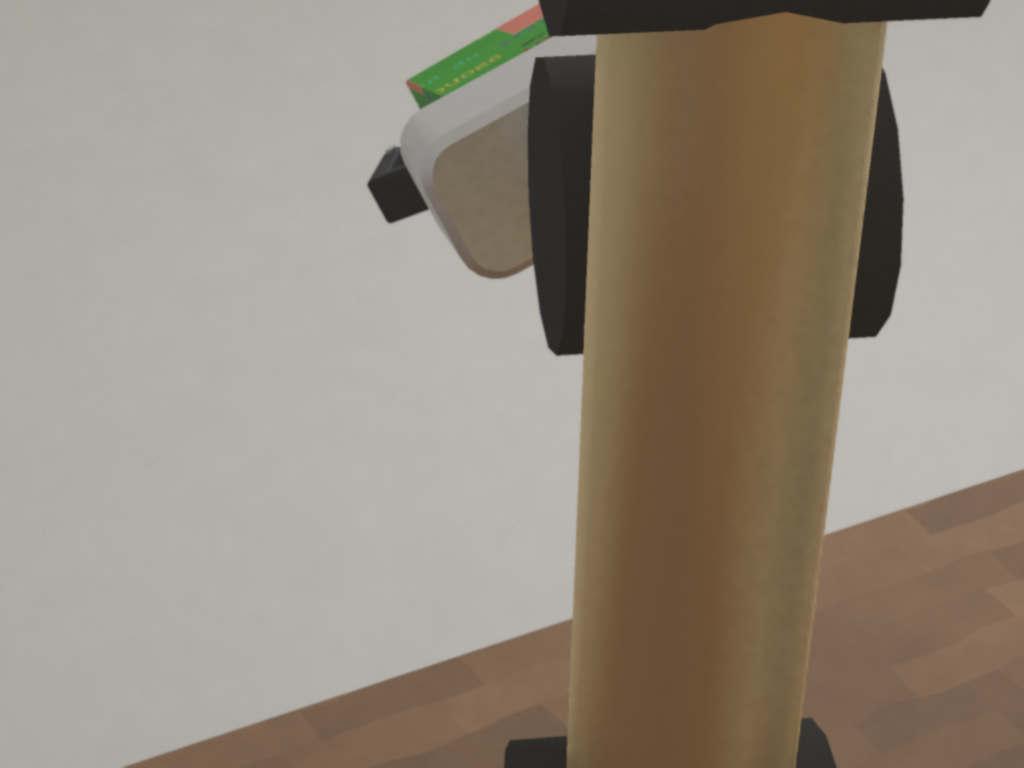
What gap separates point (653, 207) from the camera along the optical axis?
0.579 metres

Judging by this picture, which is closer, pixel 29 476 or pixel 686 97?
pixel 686 97

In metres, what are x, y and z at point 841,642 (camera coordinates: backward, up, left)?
(-1.053, -0.110, -0.141)

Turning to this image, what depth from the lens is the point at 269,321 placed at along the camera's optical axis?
2454 mm

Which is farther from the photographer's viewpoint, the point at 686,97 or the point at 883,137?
the point at 883,137

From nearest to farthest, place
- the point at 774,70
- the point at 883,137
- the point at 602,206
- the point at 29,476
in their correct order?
1. the point at 774,70
2. the point at 602,206
3. the point at 883,137
4. the point at 29,476

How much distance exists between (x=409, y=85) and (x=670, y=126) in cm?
42.8

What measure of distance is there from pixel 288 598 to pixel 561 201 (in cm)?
143.5

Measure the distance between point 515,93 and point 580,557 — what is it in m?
0.207

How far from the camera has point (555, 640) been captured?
105.3cm

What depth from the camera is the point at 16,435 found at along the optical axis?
7.495 ft

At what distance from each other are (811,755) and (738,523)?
0.460 ft

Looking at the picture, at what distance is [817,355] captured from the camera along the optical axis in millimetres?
609

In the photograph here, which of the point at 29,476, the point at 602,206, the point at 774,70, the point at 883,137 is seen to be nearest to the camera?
the point at 774,70

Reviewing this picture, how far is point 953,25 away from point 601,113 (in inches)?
99.95

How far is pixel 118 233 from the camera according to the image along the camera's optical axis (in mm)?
2599

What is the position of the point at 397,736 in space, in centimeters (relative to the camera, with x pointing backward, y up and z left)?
(-100.1, -14.3, 4.6)

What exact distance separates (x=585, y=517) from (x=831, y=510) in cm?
155.7

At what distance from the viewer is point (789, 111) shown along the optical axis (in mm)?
556

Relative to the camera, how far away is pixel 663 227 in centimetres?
58.1

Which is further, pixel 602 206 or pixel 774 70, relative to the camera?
pixel 602 206

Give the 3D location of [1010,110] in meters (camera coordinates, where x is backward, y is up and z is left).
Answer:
(-2.850, 0.316, -0.576)

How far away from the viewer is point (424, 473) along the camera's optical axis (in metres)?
2.237
